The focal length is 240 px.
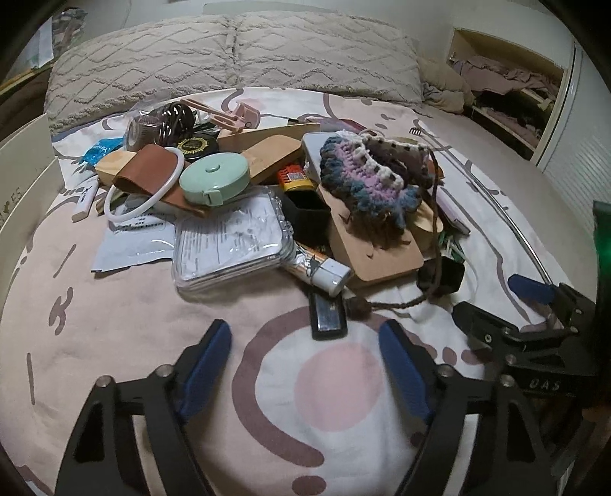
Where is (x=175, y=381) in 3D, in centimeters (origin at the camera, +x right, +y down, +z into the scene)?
(-4.5, 4.2, 6.7)

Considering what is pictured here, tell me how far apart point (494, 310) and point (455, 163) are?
287mm

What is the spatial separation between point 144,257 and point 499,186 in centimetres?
54.9

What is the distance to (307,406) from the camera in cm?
9.3

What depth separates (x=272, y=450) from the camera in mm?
77

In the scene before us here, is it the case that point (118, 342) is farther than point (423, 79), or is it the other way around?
point (423, 79)

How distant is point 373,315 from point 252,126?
22.7cm

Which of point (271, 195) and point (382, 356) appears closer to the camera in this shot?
point (382, 356)

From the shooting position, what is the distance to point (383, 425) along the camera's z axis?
0.09 m

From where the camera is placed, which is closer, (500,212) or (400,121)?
(500,212)

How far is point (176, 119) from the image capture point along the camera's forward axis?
6.95 inches

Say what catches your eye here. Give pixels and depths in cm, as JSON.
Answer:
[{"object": "bed", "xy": [115, 343], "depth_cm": 9.3}]

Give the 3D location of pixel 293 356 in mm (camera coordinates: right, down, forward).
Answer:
(-5, 46, 108)

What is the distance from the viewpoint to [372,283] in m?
0.13

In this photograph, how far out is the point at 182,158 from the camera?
150mm

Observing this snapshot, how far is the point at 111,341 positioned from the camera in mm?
93

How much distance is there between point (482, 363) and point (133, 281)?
230mm

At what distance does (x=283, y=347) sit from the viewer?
0.11 metres
